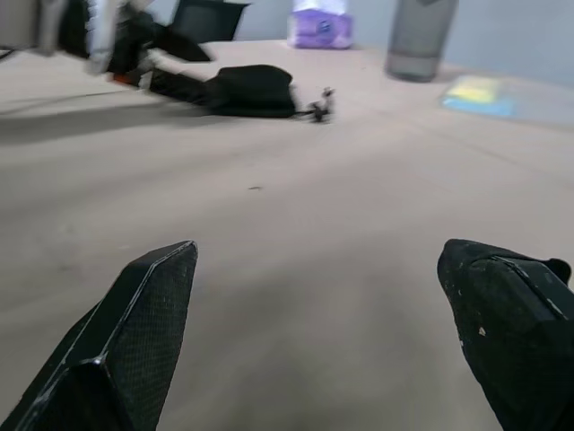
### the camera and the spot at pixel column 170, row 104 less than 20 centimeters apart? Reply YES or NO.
NO

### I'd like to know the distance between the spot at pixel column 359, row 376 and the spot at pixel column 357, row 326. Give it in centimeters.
2.1 centimeters

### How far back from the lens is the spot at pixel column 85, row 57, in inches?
10.7 inches

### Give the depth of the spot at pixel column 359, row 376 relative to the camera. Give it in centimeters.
10.6 centimeters

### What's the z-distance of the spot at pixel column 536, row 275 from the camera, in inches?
2.7 inches

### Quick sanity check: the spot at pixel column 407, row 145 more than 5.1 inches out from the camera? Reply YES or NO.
YES

